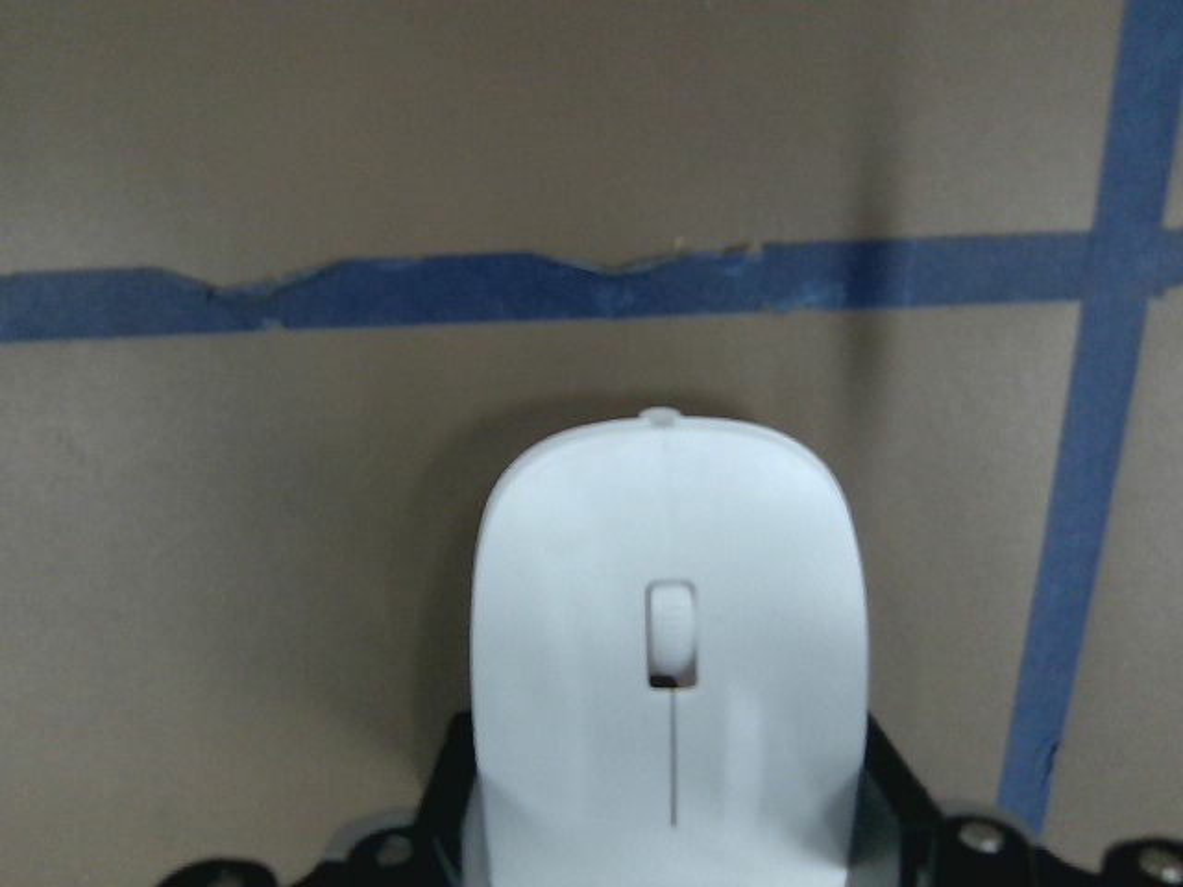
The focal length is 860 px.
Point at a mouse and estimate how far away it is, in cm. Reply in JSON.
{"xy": [671, 595], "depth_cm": 12.1}
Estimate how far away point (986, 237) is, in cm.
12.2
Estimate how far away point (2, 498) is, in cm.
13.6
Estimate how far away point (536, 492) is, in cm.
11.9
